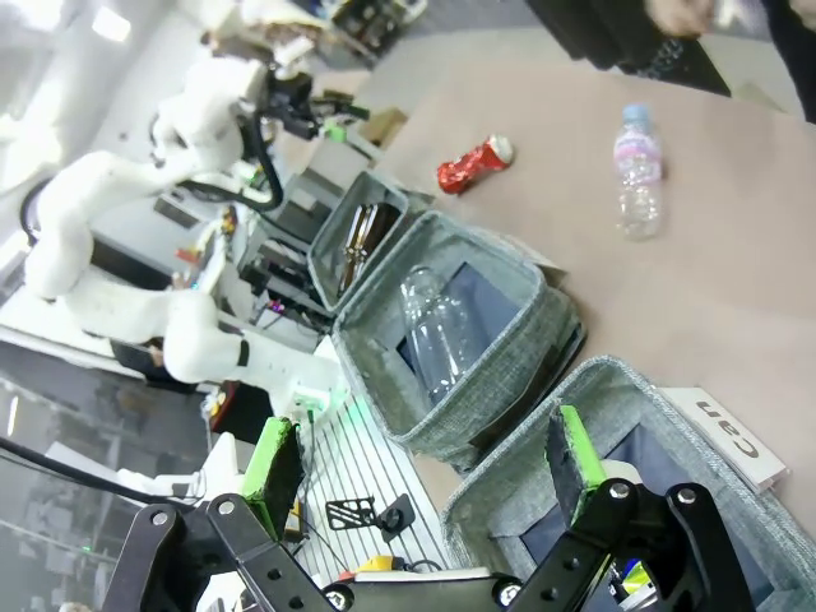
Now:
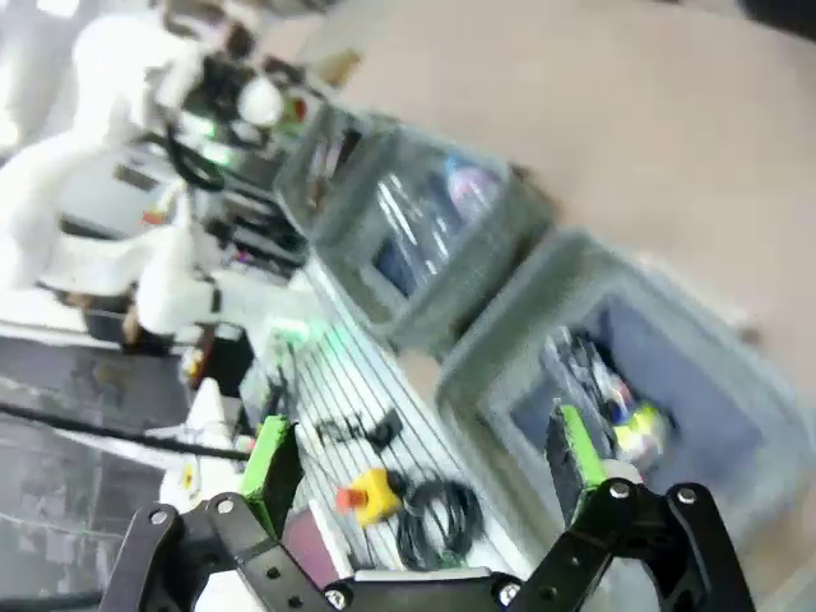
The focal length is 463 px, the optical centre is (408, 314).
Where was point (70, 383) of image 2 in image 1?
[93, 401]
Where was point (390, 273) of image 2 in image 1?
[414, 364]
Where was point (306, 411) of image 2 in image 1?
[320, 481]
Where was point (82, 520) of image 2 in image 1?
[87, 537]
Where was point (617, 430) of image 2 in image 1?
[625, 578]
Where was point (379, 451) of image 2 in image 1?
[388, 539]
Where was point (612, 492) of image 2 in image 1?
on the gripper
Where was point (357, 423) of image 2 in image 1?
[369, 508]
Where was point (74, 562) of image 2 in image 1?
[73, 576]
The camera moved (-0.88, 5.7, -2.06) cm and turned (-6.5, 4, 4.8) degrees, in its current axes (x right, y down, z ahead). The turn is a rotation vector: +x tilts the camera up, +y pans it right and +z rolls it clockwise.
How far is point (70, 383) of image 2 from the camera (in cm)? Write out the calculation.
Match in image 1: (93, 401)
Lens distortion: too large to triangulate
Depth ≈ 347.0 cm
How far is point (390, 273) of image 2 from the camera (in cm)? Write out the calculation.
Match in image 1: (414, 364)
Lens distortion: small
With the camera's turn undone = (414, 364) rotated by (6.5, -4, -4.8) degrees = (384, 312)
Parallax in y = 312 - 273 = 39 px
Pixels from centre = 312 - 314 = -2 px
Depth = (focal length · move down - pixels from centre · move ahead) / parallax = (463 · 5.7 - (-2) · (-2.06)) / 39 = (2639.1 - 4.12) / 39 = 2634.98 / 39 = 67.6 cm
